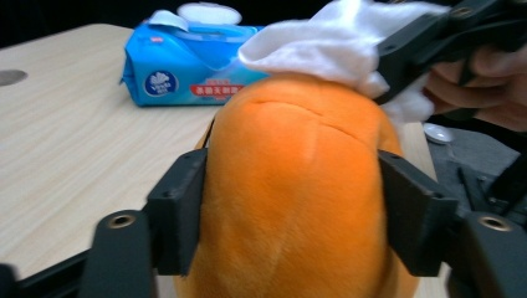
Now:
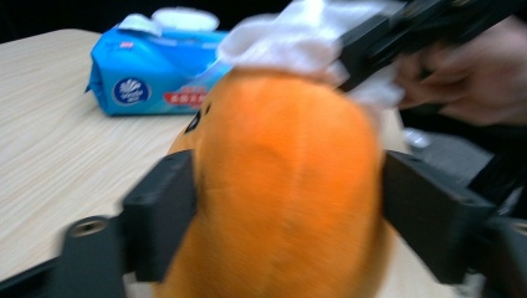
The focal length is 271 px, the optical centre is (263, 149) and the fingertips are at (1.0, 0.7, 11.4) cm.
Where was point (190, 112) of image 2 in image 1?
[214, 103]
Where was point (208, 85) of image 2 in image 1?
[232, 77]
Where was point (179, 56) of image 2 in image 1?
[204, 50]
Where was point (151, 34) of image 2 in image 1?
[178, 29]
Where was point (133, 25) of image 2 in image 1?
[162, 21]
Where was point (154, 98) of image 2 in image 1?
[181, 90]
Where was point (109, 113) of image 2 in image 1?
[140, 104]
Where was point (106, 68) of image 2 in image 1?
[138, 62]
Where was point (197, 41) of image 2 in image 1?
[221, 35]
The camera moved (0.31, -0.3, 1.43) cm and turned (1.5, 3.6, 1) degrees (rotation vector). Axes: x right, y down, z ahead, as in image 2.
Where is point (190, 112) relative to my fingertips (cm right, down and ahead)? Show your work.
Same point in image 1: (214, 103)
Lens distortion: small
Without the rotation = (214, 103) rotated by (-1.5, -3.6, -1) degrees = (196, 111)
Parallax in x = 196 - 190 = 6 px, too small to triangulate
Estimated depth ≈ 30.5 cm
Right of the camera = (x - centre x) × depth / focal length = (190 - 263) × 30.5 / 271 = -8.2 cm
Down from the camera = (y - centre y) × depth / focal length = (112 - 149) × 30.5 / 271 = -4.2 cm
Offset = (right, down, depth) - fingertips = (-8.2, -4.2, 30.5) - (1.0, 0.7, 11.4) = (-9.2, -4.9, 19.1) cm
If I closed now, would that point be between the fingertips? no
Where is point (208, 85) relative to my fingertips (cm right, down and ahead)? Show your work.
Same point in image 1: (232, 77)
Lens distortion: small
Without the rotation = (232, 77) rotated by (-1.5, -3.6, -1) degrees = (214, 85)
Parallax in x = 214 - 208 = 6 px, too small to triangulate
Estimated depth ≈ 29.1 cm
Right of the camera = (x - centre x) × depth / focal length = (208 - 263) × 29.1 / 271 = -5.9 cm
Down from the camera = (y - centre y) × depth / focal length = (85 - 149) × 29.1 / 271 = -6.9 cm
Offset = (right, down, depth) - fingertips = (-5.9, -6.9, 29.1) - (1.0, 0.7, 11.4) = (-6.9, -7.6, 17.7) cm
If I closed now, would that point be between the fingertips? no
